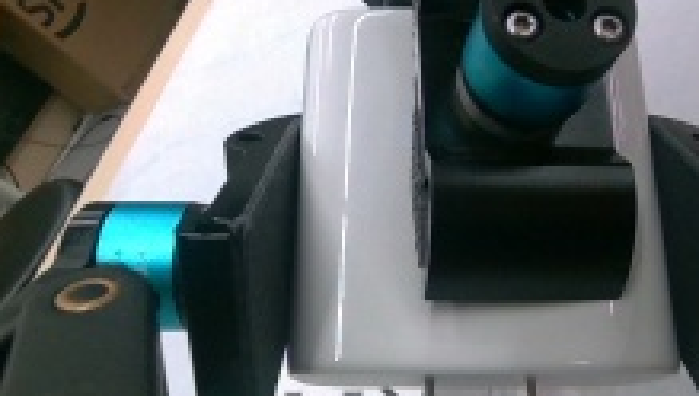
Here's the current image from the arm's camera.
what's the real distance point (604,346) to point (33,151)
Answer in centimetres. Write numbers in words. two hundred seventy-seven centimetres
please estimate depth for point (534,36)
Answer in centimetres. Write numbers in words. seven centimetres
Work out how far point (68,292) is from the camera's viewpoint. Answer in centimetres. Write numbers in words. seven centimetres
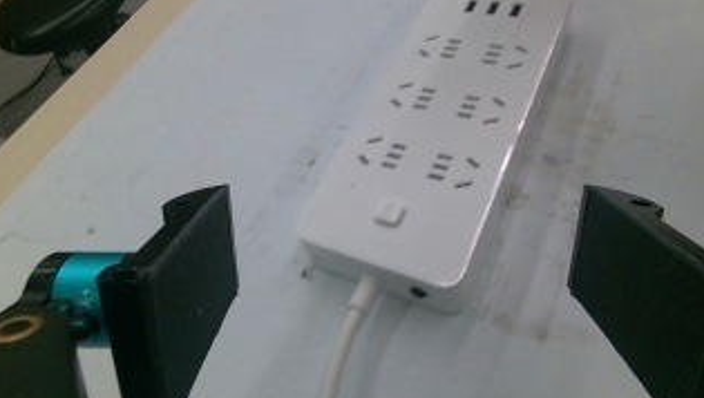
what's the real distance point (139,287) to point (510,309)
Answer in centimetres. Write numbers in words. nineteen centimetres
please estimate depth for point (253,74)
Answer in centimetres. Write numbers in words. thirty-six centimetres
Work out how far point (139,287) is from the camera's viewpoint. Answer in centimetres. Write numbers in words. seven centimetres
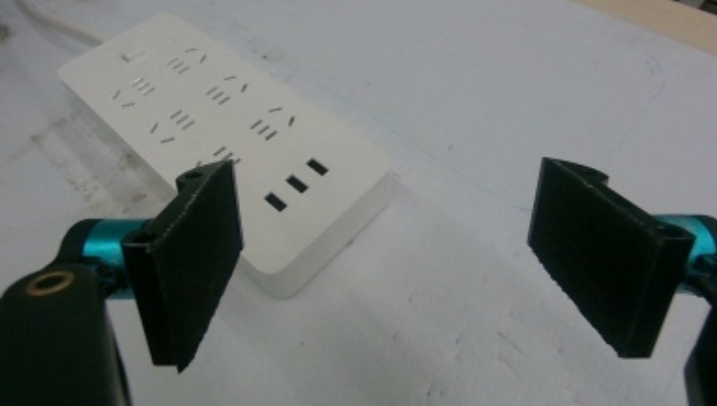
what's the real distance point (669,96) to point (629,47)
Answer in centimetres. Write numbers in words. five centimetres
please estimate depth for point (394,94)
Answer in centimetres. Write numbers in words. twenty-seven centimetres
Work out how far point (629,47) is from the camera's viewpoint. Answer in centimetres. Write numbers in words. twenty-nine centimetres
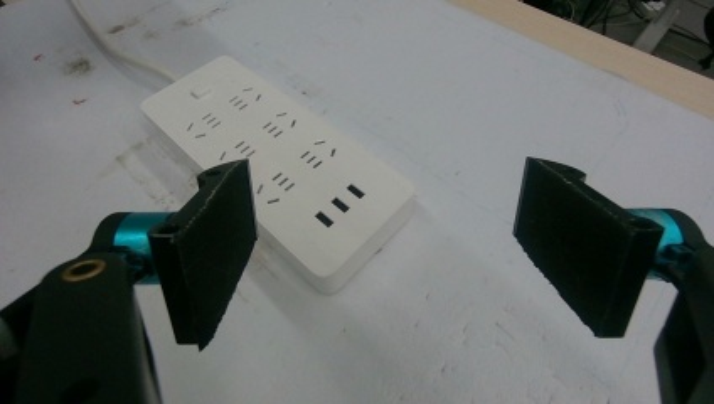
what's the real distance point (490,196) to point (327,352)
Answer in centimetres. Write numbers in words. sixteen centimetres
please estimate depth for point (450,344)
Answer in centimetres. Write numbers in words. twenty-one centimetres
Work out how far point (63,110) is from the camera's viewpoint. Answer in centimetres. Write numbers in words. thirty-three centimetres
